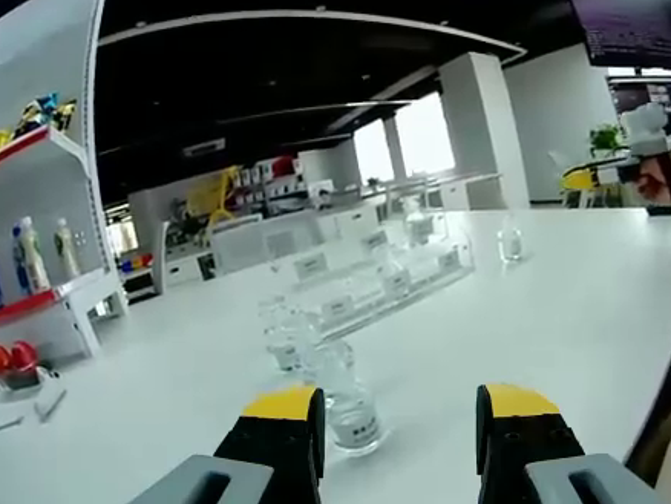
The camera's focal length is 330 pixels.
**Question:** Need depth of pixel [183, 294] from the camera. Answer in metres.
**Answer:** 1.046 m

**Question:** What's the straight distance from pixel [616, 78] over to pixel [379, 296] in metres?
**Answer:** 1.019 m

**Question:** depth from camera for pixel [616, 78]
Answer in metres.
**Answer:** 0.621 m

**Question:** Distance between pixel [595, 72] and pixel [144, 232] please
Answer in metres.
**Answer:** 8.020 m

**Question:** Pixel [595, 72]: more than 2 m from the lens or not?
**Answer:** yes

